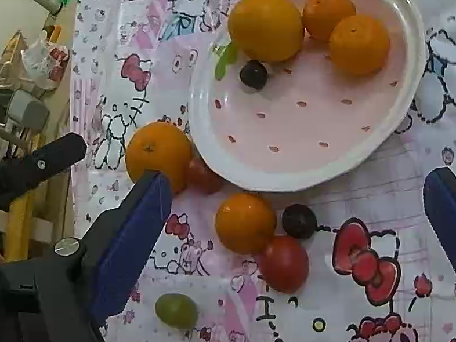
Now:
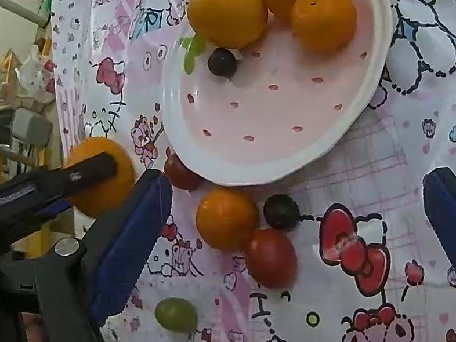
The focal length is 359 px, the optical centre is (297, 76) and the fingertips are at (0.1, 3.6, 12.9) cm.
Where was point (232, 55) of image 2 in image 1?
[265, 69]
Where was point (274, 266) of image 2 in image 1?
[287, 272]
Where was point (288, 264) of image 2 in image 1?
[300, 271]
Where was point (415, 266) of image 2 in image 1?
[424, 280]
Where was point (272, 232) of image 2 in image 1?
[288, 239]
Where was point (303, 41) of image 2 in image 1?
[336, 64]
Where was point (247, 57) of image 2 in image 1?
[278, 72]
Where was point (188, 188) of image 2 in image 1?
[208, 190]
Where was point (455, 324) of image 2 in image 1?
out of view
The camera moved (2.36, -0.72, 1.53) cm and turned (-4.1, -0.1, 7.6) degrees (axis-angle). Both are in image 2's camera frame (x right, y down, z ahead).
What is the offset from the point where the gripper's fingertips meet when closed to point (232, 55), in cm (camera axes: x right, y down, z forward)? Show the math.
Same point in image 1: (265, 69)
Lens distortion: small
With the camera's turn undone = (265, 69) rotated by (4.1, 0.1, -7.6) degrees = (263, 48)
Shift in x = 263 - 232 = 31 px
Pixels from centre = 263 - 297 = -34 px
Depth = (focal length * move right - pixels from centre * move ahead) / shift = (359 * 2.36 - (-34) * 1.53) / 31 = (847.24 - (-52.02)) / 31 = 899.26 / 31 = 29.0 cm
Right of the camera = (x - centre x) * depth / focal length = (232 - 297) * 29.0 / 359 = -5.3 cm
Down from the camera = (y - centre y) * depth / focal length = (55 - 76) * 29.0 / 359 = -1.7 cm
Offset = (right, down, depth) - fingertips = (-5.3, -1.7, 29.0) - (0.1, 3.6, 12.9) = (-5.4, -5.3, 16.1) cm
If I closed now, would that point be between the fingertips? no
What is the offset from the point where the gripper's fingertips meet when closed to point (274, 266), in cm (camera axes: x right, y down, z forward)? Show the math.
Same point in image 1: (287, 272)
Lens distortion: too large to triangulate
Depth ~ 18.9 cm
Right of the camera ~ -1.4 cm
Down from the camera ~ 11.2 cm
Offset = (right, down, depth) - fingertips = (-1.4, 11.2, 18.9) - (0.1, 3.6, 12.9) = (-1.5, 7.6, 6.0) cm
If I closed now, would that point be between the fingertips? no
